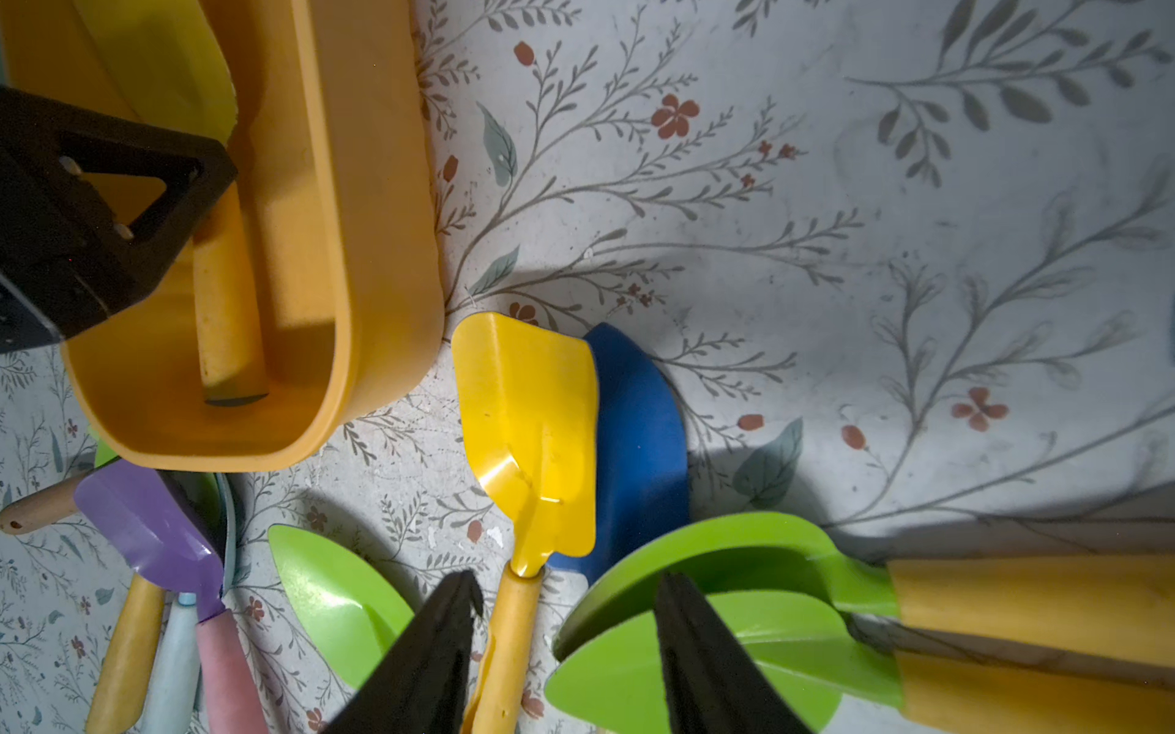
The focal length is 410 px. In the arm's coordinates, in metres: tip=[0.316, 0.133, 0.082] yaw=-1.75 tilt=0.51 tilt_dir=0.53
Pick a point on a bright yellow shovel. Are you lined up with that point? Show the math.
Bright yellow shovel: at (528, 433)
Where the gripper would land: (634, 482)
Error right in the picture ≈ -0.043 m
Error up in the picture ≈ 0.016 m
Picture right, in the arm's axes = (cos(yaw), sin(yaw)) = (cos(-1.75), sin(-1.75)) = (-0.178, -0.984)
Picture up, in the arm's axes = (-sin(yaw), cos(yaw)) = (0.984, -0.178)
Move = error right * picture right + error up * picture up = -0.043 * (-0.178, -0.984) + 0.016 * (0.984, -0.178) = (0.023, 0.039) m
Goal = tip + move = (0.316, 0.133) + (0.023, 0.039) = (0.339, 0.172) m
Length of the move = sqrt(0.023^2 + 0.039^2) = 0.045 m
Lined up (within 0.02 m)? 0.045 >= 0.02, so no
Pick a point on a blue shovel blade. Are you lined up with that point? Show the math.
Blue shovel blade: at (642, 433)
Where the gripper would land: (634, 482)
Error right in the picture ≈ 0.003 m
Error up in the picture ≈ 0.019 m
Picture right, in the arm's axes = (cos(yaw), sin(yaw)) = (cos(-1.75), sin(-1.75)) = (-0.178, -0.984)
Picture up, in the arm's axes = (-sin(yaw), cos(yaw)) = (0.984, -0.178)
Move = error right * picture right + error up * picture up = 0.003 * (-0.178, -0.984) + 0.019 * (0.984, -0.178) = (0.018, -0.006) m
Goal = tip + move = (0.316, 0.133) + (0.018, -0.006) = (0.334, 0.127) m
Length of the move = sqrt(0.018^2 + (-0.006)^2) = 0.019 m
Lined up (within 0.02 m)? 0.019 < 0.02, so yes
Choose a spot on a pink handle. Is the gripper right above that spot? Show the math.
Pink handle: at (231, 673)
Where the gripper would land: (634, 482)
Error right in the picture ≈ -0.237 m
Error up in the picture ≈ -0.137 m
Picture right, in the arm's axes = (cos(yaw), sin(yaw)) = (cos(-1.75), sin(-1.75)) = (-0.178, -0.984)
Picture up, in the arm's axes = (-sin(yaw), cos(yaw)) = (0.984, -0.178)
Move = error right * picture right + error up * picture up = -0.237 * (-0.178, -0.984) + (-0.137) * (0.984, -0.178) = (-0.093, 0.258) m
Goal = tip + move = (0.316, 0.133) + (-0.093, 0.258) = (0.223, 0.391) m
Length of the move = sqrt((-0.093)^2 + 0.258^2) = 0.274 m
Lined up (within 0.02 m)? 0.274 >= 0.02, so no
